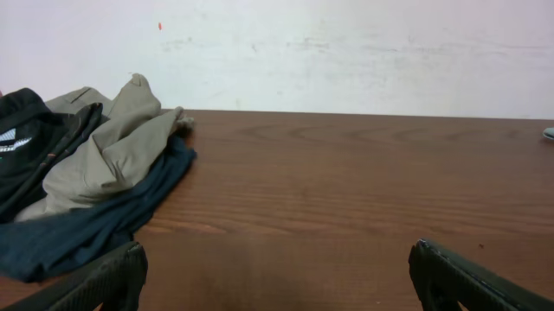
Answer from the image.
What's the lateral misalignment of the blue cloth near [54, 243] relative to the jaws?

20cm left

The blue cloth near [54, 243]: still ahead of the fingertips after they advance 8.1cm in the direction they face?

Yes

